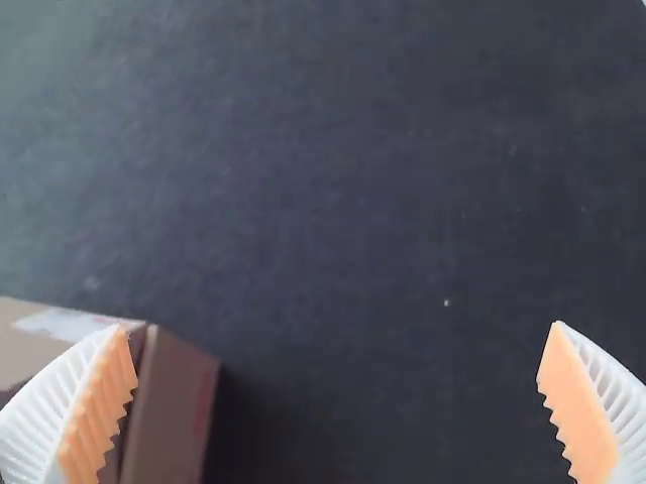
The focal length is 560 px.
### camera to pixel column 18, row 129 distance pls
Answer in centimeters. Reply in plain English.
53 centimetres or so.

### Checking: how far is pixel column 496, row 102 from my camera right now? Answer in centimeters. Reply in plain English.
Approximately 40 centimetres.

### Figure out the depth difference between pixel column 140, row 35 and the closer pixel column 26, row 230
Answer in centimeters. Reply in plain English.
By about 8 centimetres.

### what is distance of pixel column 469, row 206 to the camera
Answer in centimeters. Reply in plain English.
Pixel column 469, row 206 sits about 37 centimetres away.

### I need to know which is nearer the camera, pixel column 375, row 388 or pixel column 214, row 218. Reply in plain English.
Pixel column 375, row 388 is closest.

### dist pixel column 496, row 102 to pixel column 469, row 206? Answer in centimeters. Reply in plain English.
Best guess: 10 centimetres.

